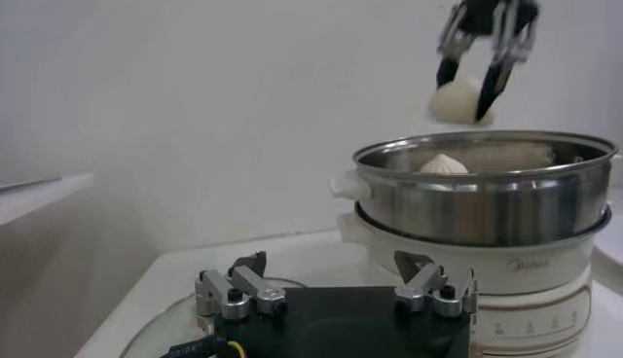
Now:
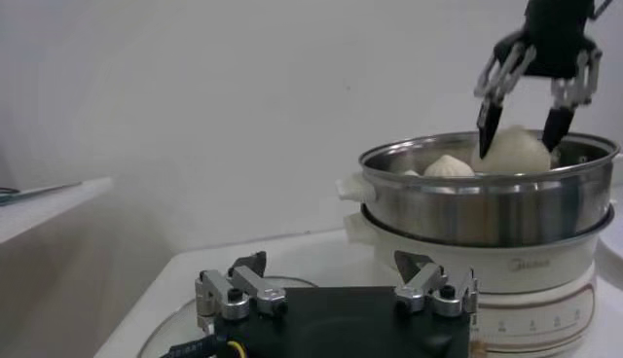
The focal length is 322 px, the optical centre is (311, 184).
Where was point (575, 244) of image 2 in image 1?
[573, 245]
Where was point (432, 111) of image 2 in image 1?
[426, 111]
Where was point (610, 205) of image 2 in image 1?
[607, 206]
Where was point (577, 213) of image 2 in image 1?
[576, 213]
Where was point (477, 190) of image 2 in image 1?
[474, 187]
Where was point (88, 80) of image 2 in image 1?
[72, 71]
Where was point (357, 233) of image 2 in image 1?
[351, 233]
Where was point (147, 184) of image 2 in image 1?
[133, 180]
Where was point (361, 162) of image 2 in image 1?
[355, 160]
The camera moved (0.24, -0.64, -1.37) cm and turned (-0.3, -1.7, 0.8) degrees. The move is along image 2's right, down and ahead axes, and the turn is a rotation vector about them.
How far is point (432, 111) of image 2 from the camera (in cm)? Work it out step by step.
In image 1: (426, 111)
Lens distortion: small
Corrected for the turn = (426, 111) rotated by (0.3, 1.7, -0.8) degrees = (436, 107)
Shift in x = 436 - 432 = 4 px, too small to triangulate
Estimated depth ~ 72.1 cm
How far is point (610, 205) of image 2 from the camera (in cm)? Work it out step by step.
In image 1: (607, 206)
Lens distortion: small
Corrected for the turn = (607, 206) rotated by (0.3, 1.7, -0.8) degrees = (625, 201)
Shift in x = 625 - 610 = 15 px
Pixels from centre = 625 - 311 = 314 px
Depth = (focal length * move right - pixels from centre * move ahead) / shift = (322 * 0.24 - 314 * (-1.37)) / 15 = (77.28 - (-430.18)) / 15 = 507.46 / 15 = 33.8 cm
